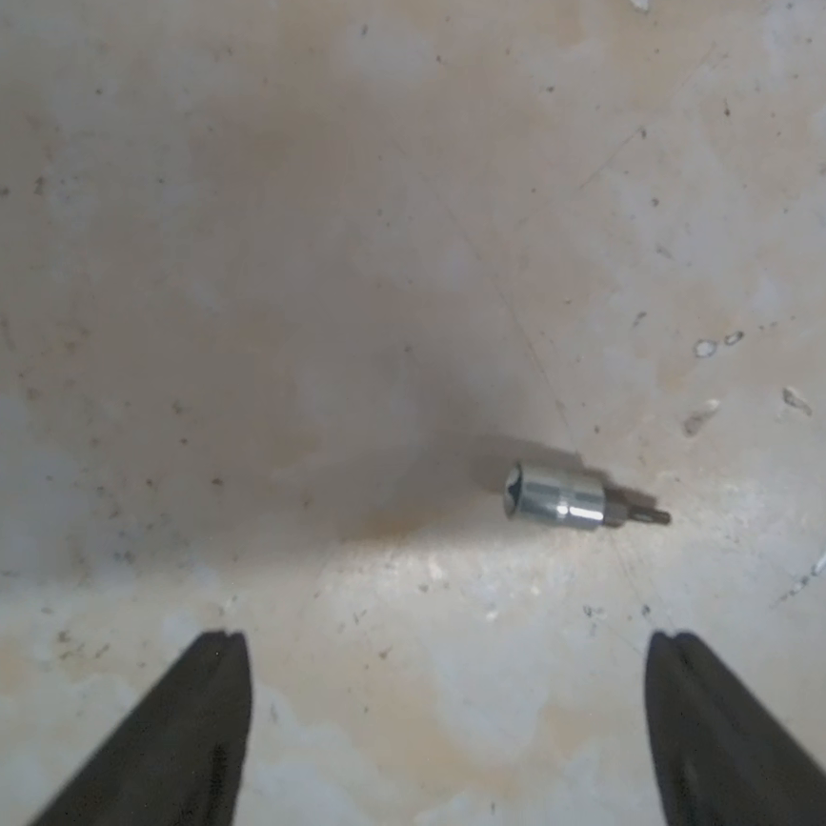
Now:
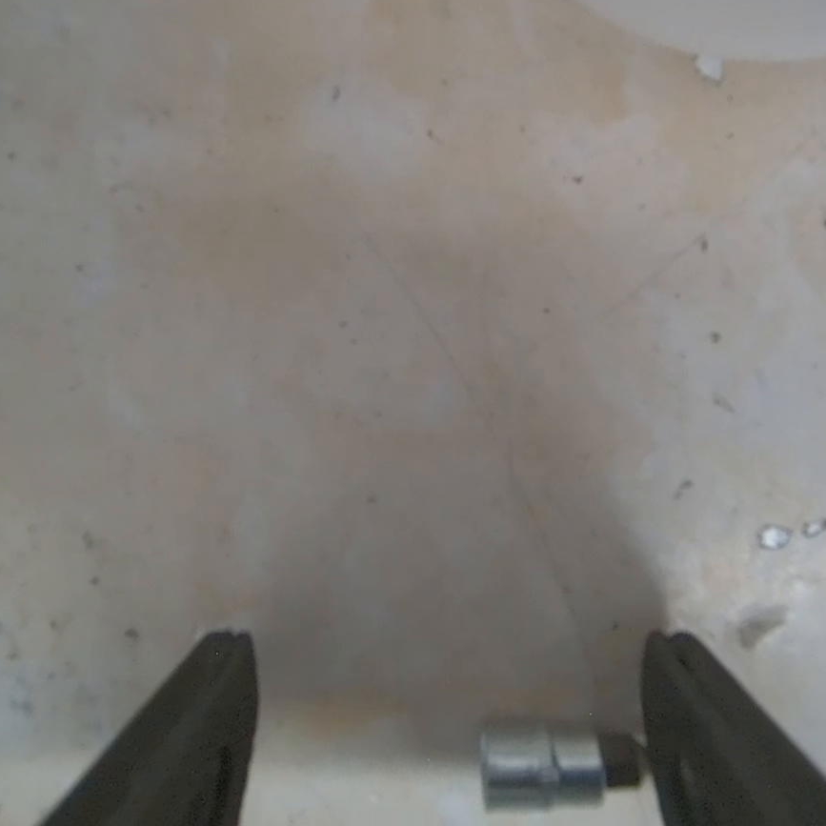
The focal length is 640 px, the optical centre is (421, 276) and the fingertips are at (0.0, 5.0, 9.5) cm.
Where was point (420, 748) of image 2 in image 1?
[456, 544]
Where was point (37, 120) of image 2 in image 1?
[120, 61]
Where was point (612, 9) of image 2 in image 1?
out of view
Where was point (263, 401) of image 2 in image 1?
[318, 279]
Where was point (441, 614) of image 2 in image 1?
[467, 435]
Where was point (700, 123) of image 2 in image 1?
[635, 42]
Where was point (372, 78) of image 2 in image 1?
[391, 17]
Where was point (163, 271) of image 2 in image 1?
[231, 179]
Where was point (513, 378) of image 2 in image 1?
[511, 245]
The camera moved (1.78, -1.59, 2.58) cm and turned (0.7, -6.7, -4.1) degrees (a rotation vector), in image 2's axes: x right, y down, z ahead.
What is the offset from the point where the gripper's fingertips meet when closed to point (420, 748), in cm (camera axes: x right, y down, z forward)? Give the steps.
In image 1: (456, 544)
Lens distortion: small
Without the rotation = (456, 544) rotated by (-0.7, 6.7, 4.1) degrees = (512, 561)
Disparity in y = 561 - 748 = -187 px
Pixels from centre = 561 - 276 = 285 px
Depth = (focal length × move down - pixels from centre × move ahead) / disparity = (640 × (-1.59) - 285 × 2.58) / (-187) = (-1017.6 - 735.3) / (-187) = -1752.9 / (-187) = 9.4 cm
Right of the camera ≈ 0.0 cm
Down from the camera ≈ 6.5 cm
From the fingertips = (right, down, depth) - fingertips = (0.0, 6.5, 9.4) - (0.0, 5.0, 9.5) = (0.0, 1.5, -0.1) cm
Between the fingers? maybe
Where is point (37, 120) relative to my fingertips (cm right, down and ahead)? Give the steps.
In image 1: (120, 61)
Lens distortion: small
Without the rotation = (120, 61) rotated by (-0.7, 6.7, 4.1) degrees = (223, 62)
Disparity in x = 223 - 37 = 186 px
Pixels from centre = 223 - 421 = -198 px
Depth = (focal length × move right - pixels from centre × move ahead) / disparity = (640 × 1.78 - (-198) × 2.58) / 186 = (1139.2 - (-510.84)) / 186 = 1650.04 / 186 = 8.9 cm
Right of the camera ≈ -5.3 cm
Down from the camera ≈ -2.0 cm
From the fingertips = (right, down, depth) - fingertips = (-5.3, -2.0, 8.9) - (0.0, 5.0, 9.5) = (-5.3, -7.0, -0.6) cm
Between the fingers? no
